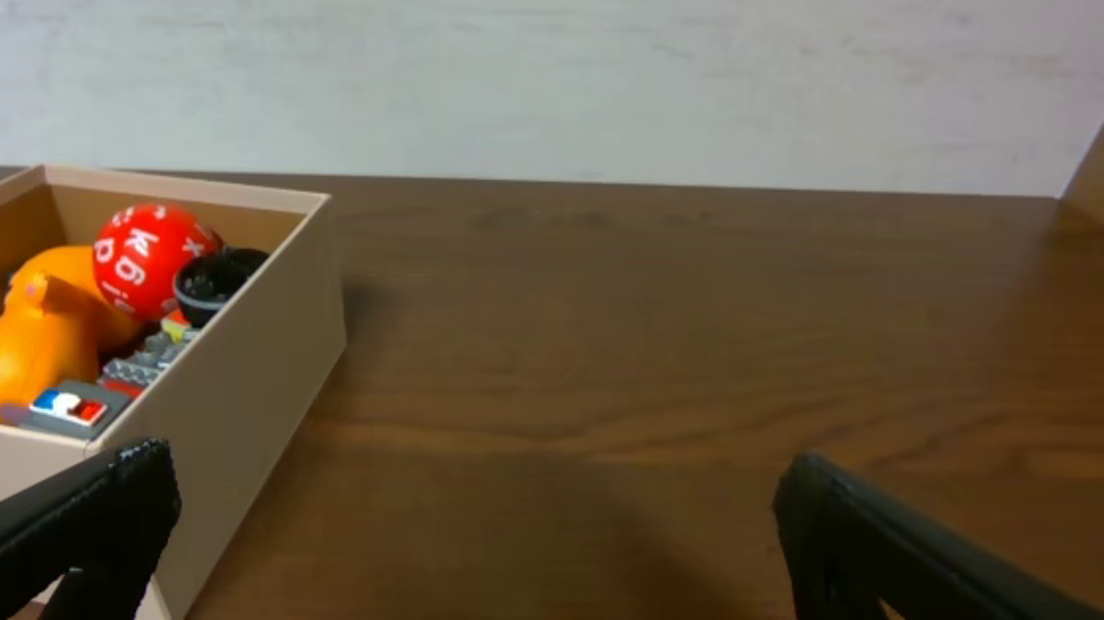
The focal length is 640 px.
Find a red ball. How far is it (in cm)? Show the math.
Location: (153, 237)
Endpoints: (113, 301), (181, 211)
Size in the image = sqrt((181 - 113)^2 + (301 - 211)^2) = 113 px
Real size: about 5.6 cm
Depth = focal length * real size / size in the image = 640 * 5.6 / 113 = 31.7 cm
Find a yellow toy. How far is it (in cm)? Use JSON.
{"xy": [62, 324], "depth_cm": 29.6}
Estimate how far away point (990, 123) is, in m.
0.58
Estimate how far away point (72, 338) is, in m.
0.30
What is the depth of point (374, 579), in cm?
26.2
